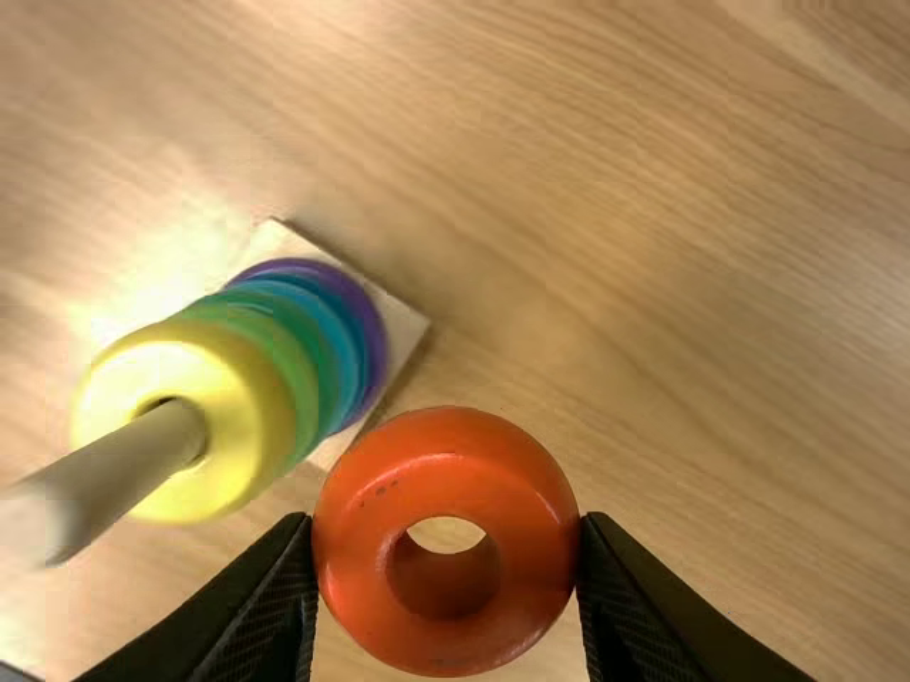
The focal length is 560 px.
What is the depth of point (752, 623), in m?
0.292
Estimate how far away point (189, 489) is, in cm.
13.2
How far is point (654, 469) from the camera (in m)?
0.278
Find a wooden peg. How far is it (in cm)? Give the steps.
Position in the image: (121, 458)
Edges: (84, 447), (121, 516)
Apparent size = √((121 - 84)² + (516 - 447)²) = 78 px
Real size ≈ 1.4 cm
Distance = focal length × real size / apparent size = 560 × 1.4 / 78 = 10.1 cm
